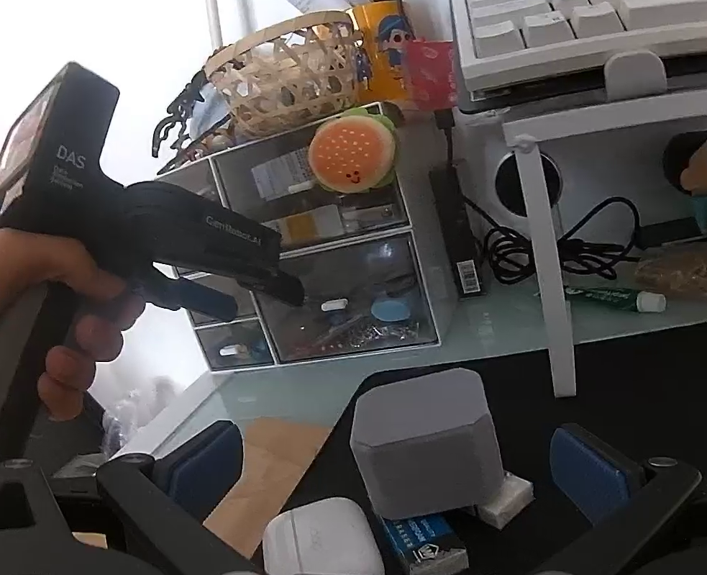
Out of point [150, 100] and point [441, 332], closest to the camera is point [441, 332].
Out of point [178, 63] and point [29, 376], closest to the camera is point [29, 376].
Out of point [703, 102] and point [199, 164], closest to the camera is point [703, 102].
